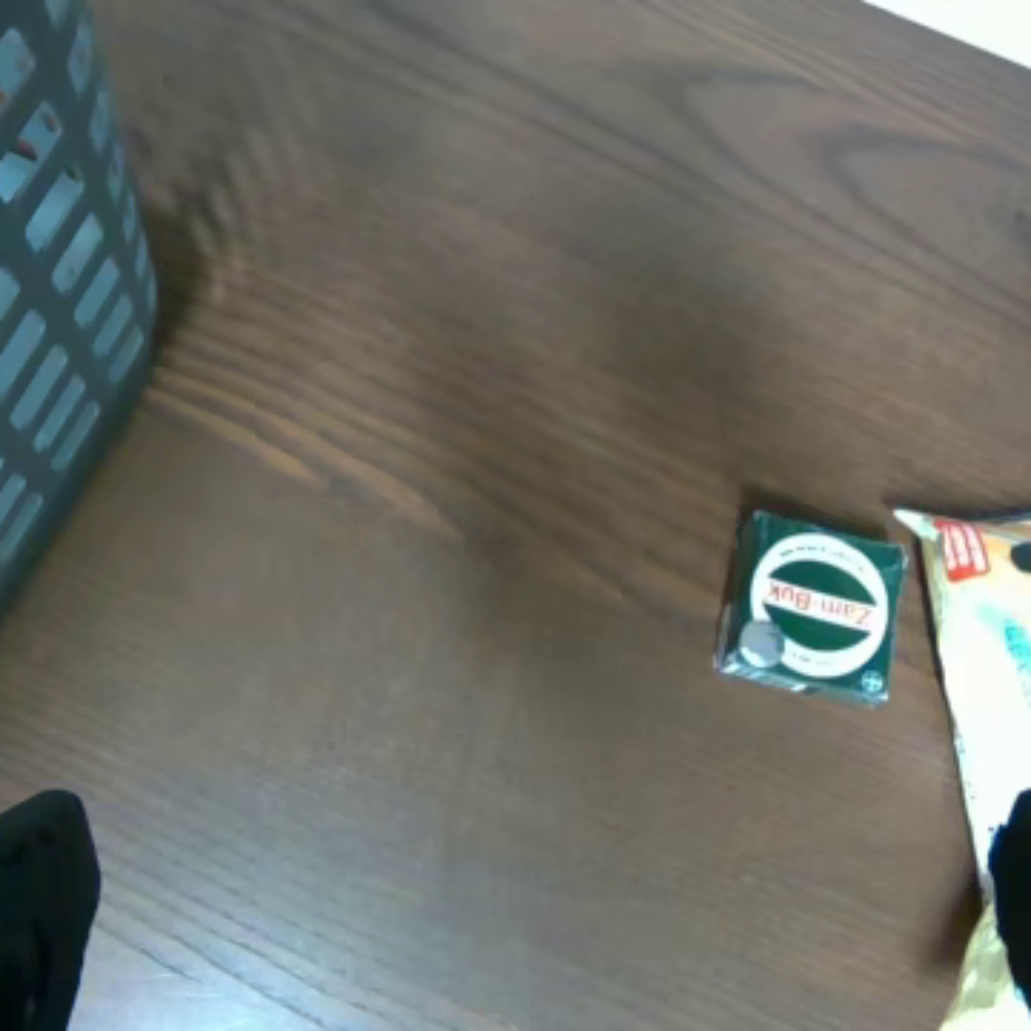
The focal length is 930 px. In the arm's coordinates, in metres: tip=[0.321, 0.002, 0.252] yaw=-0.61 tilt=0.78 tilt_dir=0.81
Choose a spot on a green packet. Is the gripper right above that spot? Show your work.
Green packet: pixel (811, 602)
Where the gripper would land: (430, 826)
Offset right in the image ≈ 0.141 m
Offset up in the image ≈ 0.083 m
Image right, in the arm's axes = (cos(yaw), sin(yaw)) = (cos(-0.61), sin(-0.61)) = (0.820, -0.573)
Image up, in the arm's axes = (-sin(yaw), cos(yaw)) = (0.573, 0.820)
Move = offset right × image right + offset up × image up = 0.141 × (0.820, -0.573) + 0.083 × (0.573, 0.820) = (0.163, -0.013) m
Goal = tip + move = (0.321, 0.002) + (0.163, -0.013) = (0.484, -0.011) m
Distance to move = √(0.163² + (-0.013)²) = 0.164 m
Lined up (within 0.02 m)? 0.164 ≥ 0.02, so no
